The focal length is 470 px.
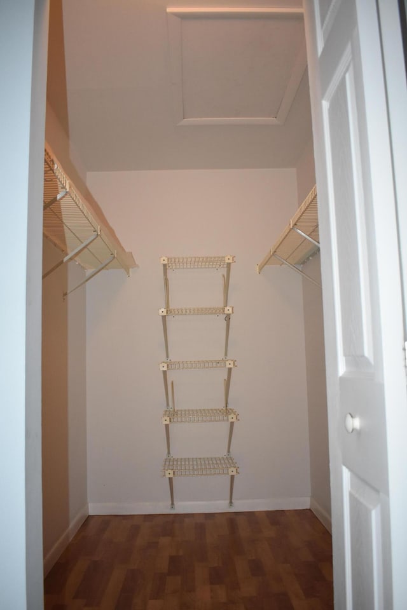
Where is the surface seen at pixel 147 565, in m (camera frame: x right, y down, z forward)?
(-0.30, 1.38, 2.50)

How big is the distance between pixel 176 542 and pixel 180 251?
6.49 ft

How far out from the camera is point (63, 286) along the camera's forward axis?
116 inches

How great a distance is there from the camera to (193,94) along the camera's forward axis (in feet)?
8.63

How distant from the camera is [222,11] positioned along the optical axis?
79.1 inches

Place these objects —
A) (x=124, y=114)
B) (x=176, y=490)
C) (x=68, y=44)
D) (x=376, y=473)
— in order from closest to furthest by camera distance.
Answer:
1. (x=376, y=473)
2. (x=68, y=44)
3. (x=124, y=114)
4. (x=176, y=490)

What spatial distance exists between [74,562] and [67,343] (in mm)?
1238

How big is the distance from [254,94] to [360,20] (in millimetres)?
1933

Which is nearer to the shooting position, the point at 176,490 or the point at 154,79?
the point at 154,79

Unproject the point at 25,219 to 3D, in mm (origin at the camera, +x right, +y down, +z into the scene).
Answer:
(-325, -156, 861)

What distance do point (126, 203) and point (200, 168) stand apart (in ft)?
2.06

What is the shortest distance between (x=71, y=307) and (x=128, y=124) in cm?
122

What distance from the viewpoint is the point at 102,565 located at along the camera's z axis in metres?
2.50

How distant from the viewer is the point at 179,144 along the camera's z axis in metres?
3.22

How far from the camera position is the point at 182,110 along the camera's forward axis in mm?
2770

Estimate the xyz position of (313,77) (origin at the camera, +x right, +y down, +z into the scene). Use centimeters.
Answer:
(27, -56, 116)

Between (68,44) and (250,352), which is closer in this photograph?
(68,44)

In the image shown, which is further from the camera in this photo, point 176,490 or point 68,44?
point 176,490

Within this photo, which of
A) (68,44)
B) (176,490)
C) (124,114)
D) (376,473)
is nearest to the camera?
(376,473)

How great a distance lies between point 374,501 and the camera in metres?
0.82

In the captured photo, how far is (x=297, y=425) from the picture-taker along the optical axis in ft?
11.4

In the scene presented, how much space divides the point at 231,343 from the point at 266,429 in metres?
0.68

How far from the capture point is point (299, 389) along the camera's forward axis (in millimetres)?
3506
